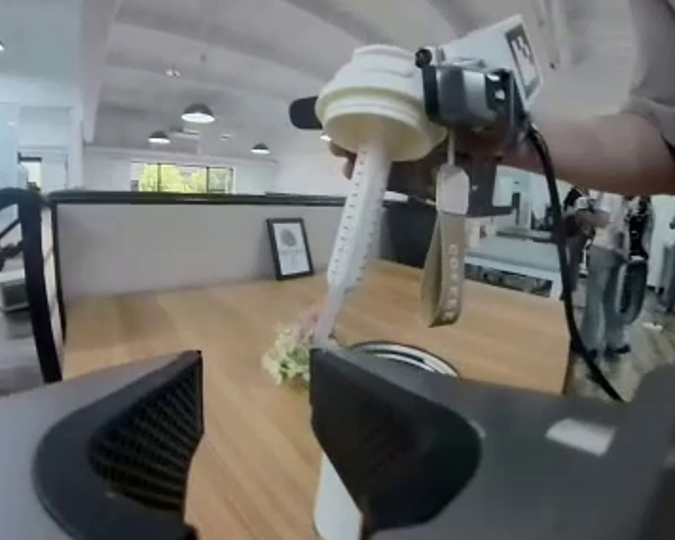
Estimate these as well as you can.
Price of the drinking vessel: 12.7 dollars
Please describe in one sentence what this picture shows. A person's hand holds up a lid with a straw attached above a wooden table in a bright indoor space, with a gripper in the foreground and a framed item and flowers on the table.
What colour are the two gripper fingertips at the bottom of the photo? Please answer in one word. Black
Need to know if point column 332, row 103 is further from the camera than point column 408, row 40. No.
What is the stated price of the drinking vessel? 12.7 dollars
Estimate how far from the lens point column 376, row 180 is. 18.3 centimetres.
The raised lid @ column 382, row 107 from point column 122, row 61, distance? 628.1 centimetres.
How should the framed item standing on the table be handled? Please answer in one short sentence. Grasp it gently by the edges of its frame and keep it upright.
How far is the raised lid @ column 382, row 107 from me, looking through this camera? 15.3 centimetres.
